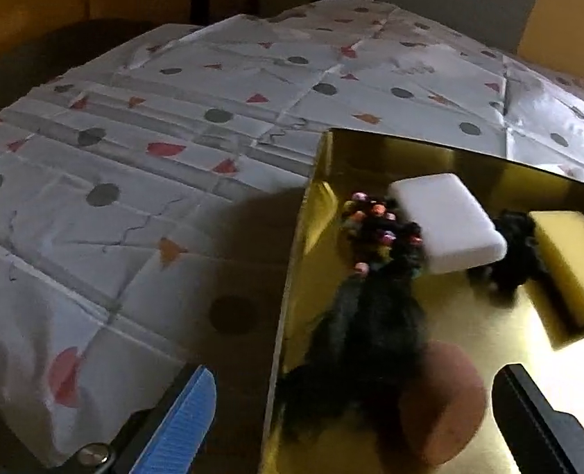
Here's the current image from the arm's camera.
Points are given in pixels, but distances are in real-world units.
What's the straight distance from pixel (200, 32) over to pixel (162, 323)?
20.7 inches

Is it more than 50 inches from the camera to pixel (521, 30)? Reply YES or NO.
NO

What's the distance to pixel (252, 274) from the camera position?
11.2 inches

